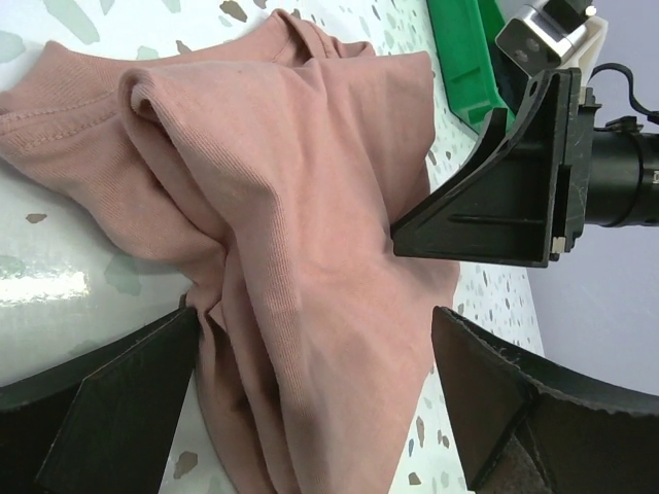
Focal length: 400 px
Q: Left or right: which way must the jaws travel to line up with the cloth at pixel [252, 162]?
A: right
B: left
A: B: left
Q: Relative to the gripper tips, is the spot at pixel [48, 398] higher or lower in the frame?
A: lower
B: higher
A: A: lower
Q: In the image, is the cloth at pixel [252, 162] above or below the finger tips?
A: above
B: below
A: A: above
